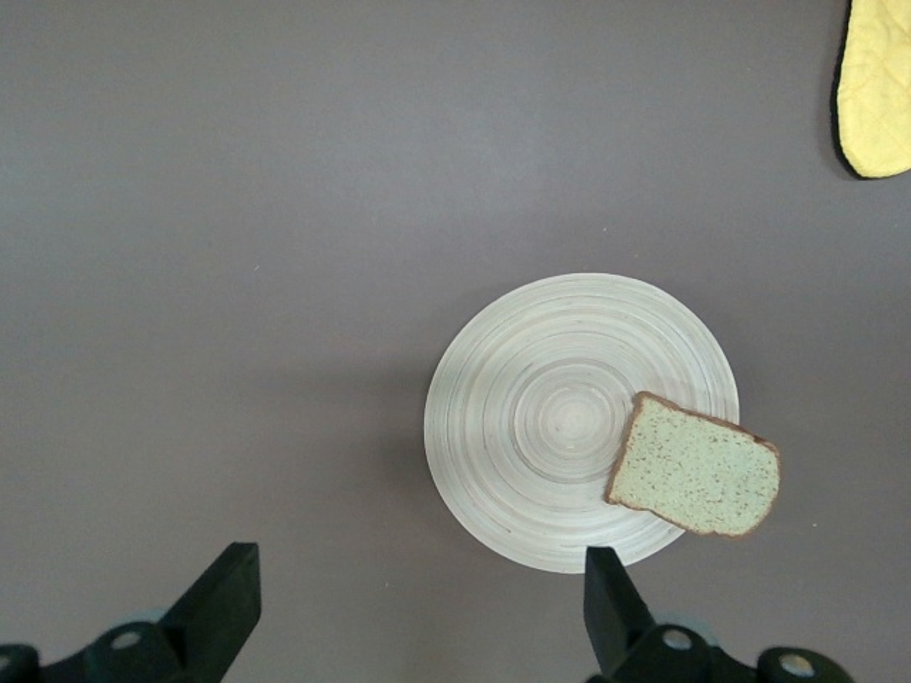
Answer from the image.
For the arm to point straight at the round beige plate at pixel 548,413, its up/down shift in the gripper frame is 4 centimeters down.
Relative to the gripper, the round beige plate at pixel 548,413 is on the right.
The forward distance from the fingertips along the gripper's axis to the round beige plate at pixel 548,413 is 38 centimeters.
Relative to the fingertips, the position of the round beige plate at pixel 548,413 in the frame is higher.
